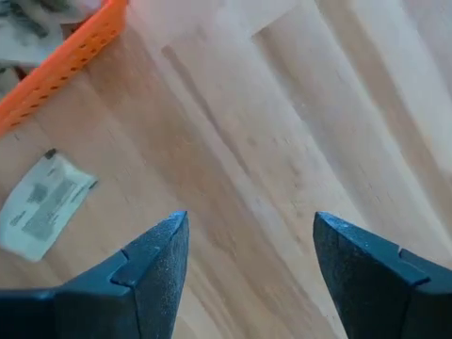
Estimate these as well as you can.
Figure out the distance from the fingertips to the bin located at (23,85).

Approximately 0.102 metres

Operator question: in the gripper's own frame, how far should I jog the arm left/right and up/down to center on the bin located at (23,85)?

Left by 0.088 metres, up by 0.046 metres

